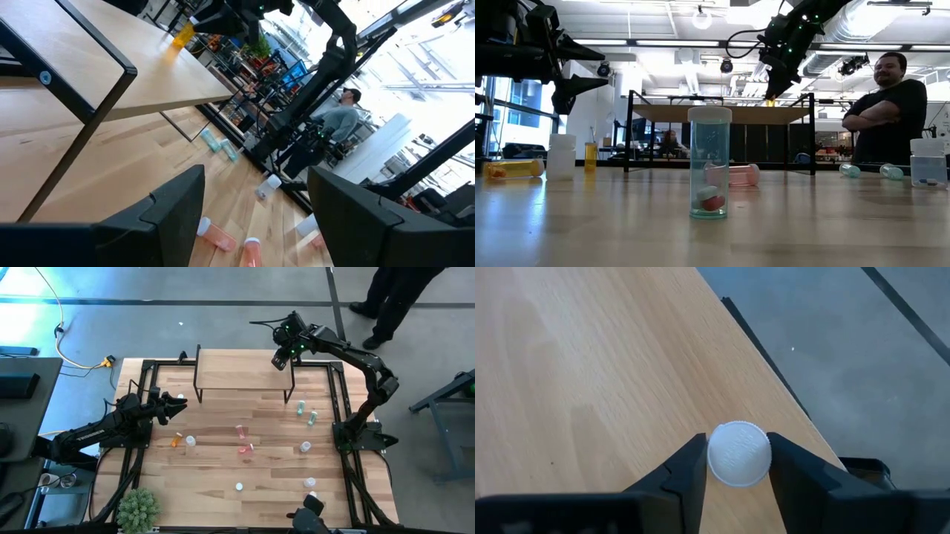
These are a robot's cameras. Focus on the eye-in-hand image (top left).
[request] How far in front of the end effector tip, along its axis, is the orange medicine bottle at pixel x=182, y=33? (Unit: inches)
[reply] 15.5
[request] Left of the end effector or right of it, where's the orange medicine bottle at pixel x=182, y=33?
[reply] left
